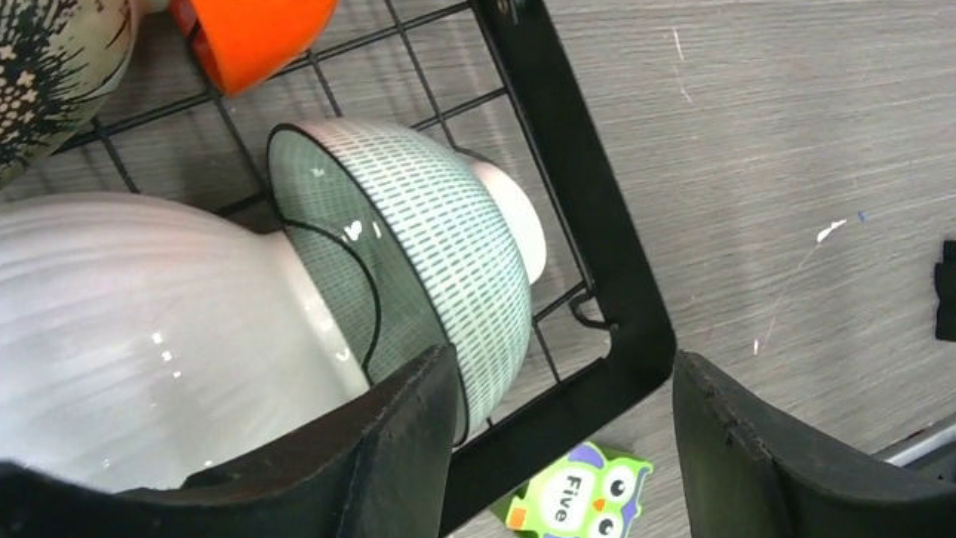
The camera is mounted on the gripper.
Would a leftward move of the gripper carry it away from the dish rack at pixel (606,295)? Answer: Yes.
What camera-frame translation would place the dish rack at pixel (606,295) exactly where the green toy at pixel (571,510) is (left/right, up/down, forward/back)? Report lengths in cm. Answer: 1.5 cm left / 9.9 cm down / 1.4 cm forward.
